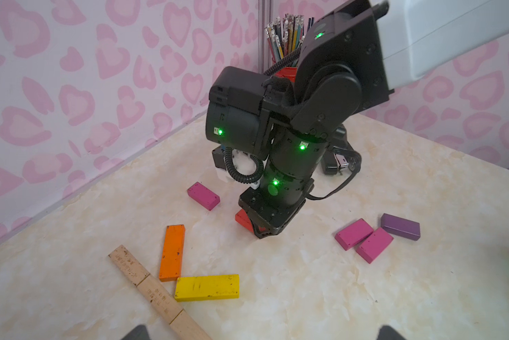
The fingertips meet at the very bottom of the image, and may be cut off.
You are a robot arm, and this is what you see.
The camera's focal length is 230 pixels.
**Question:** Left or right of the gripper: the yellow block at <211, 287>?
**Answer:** Easy: left.

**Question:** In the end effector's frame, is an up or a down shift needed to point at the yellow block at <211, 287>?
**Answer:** Move the gripper down.

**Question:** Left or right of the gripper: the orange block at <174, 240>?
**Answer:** Easy: left.

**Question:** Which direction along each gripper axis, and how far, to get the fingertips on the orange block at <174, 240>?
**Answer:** In the gripper's own frame, the offset from the fingertips to the orange block at <174, 240> is 145mm left, 132mm down and 253mm forward.

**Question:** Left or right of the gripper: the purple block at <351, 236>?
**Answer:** Easy: right.

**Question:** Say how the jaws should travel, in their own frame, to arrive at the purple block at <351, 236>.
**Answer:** The gripper should go 147mm right, 129mm down and 260mm forward.

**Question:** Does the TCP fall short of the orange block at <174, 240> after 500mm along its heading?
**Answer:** no

